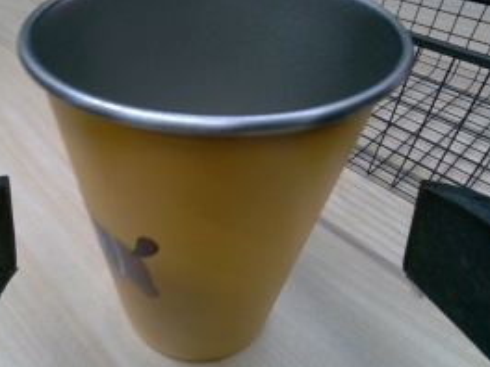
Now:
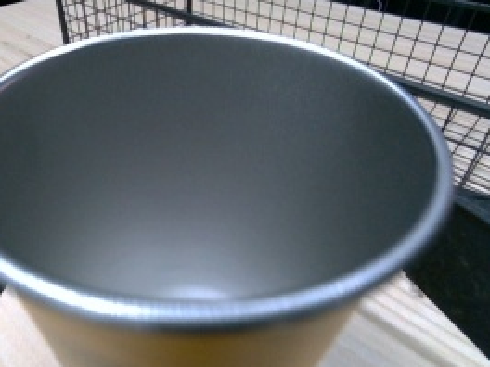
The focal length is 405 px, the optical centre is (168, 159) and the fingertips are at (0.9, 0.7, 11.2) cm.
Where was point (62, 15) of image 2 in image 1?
out of view
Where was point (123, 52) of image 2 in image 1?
out of view
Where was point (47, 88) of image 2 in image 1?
[97, 6]
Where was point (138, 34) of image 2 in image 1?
out of view
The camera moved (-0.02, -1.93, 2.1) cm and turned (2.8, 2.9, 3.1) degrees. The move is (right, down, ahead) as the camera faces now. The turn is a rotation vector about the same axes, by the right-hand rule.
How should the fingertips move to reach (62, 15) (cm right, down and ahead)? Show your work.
Same point in image 1: out of view, so can't triangulate
Estimated depth ≈ 31.1 cm
Right of the camera = (x - centre x) · depth / focal length = (62 - 168) · 31.1 / 405 = -8.1 cm
Down from the camera = (y - centre y) · depth / focal length = (15 - 159) · 31.1 / 405 = -11.1 cm
Offset = (right, down, depth) - fingertips = (-8.1, -11.1, 31.1) - (0.9, 0.7, 11.2) = (-9.0, -11.8, 19.9) cm
Is that point where the fingertips would close? no
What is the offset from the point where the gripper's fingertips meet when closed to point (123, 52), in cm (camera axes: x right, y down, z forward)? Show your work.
Same point in image 1: out of view, so can't triangulate
Estimated depth ≈ 10.7 cm
Right of the camera = (x - centre x) · depth / focal length = (123 - 168) · 10.7 / 405 = -1.2 cm
Down from the camera = (y - centre y) · depth / focal length = (52 - 159) · 10.7 / 405 = -2.8 cm
Offset = (right, down, depth) - fingertips = (-1.2, -2.8, 10.7) - (0.9, 0.7, 11.2) = (-2.1, -3.5, -0.5) cm
Is that point where the fingertips would close? no
